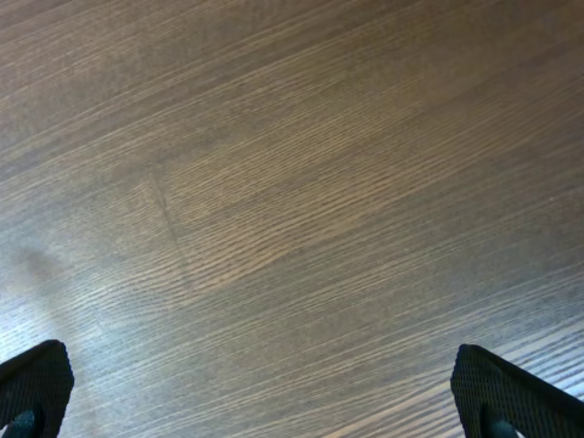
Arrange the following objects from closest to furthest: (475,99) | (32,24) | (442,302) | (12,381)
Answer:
(12,381) → (442,302) → (475,99) → (32,24)

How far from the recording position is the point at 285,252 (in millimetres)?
284

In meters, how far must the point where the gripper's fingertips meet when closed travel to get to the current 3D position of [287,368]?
0.191

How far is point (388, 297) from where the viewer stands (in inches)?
10.94

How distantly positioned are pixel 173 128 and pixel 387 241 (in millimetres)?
182

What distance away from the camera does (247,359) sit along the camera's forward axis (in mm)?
274

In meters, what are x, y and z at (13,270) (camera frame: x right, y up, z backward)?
(-0.215, -0.040, -0.288)

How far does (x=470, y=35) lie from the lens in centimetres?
30.4

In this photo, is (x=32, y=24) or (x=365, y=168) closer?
(x=365, y=168)

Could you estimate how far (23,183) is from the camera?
298mm

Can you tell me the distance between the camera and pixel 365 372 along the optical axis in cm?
27.1

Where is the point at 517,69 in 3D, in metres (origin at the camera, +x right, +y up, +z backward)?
(0.165, 0.109, -0.299)

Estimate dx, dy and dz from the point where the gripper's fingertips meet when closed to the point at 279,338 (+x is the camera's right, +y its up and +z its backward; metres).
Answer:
(-0.002, -0.049, -0.181)

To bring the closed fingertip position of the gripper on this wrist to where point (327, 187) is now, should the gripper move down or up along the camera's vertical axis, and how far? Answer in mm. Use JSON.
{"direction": "up", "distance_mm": 57}

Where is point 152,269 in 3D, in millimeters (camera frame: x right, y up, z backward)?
(-103, -37, -285)

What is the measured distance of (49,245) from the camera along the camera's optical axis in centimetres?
29.0

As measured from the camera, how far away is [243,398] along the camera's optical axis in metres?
0.270

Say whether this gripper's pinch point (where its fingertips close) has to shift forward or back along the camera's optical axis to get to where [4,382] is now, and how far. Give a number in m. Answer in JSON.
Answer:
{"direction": "back", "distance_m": 0.027}

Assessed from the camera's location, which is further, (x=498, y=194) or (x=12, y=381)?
(x=498, y=194)

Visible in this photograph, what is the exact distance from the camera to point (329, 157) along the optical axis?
0.294 m

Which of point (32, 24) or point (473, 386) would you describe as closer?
point (473, 386)

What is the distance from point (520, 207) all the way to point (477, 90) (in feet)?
0.295

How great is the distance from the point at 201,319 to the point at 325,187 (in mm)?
130

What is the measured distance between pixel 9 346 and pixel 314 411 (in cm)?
23.0

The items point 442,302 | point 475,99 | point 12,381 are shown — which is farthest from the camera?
point 475,99

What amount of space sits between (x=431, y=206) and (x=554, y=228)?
0.271 feet

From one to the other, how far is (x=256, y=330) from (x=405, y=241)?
12.2cm
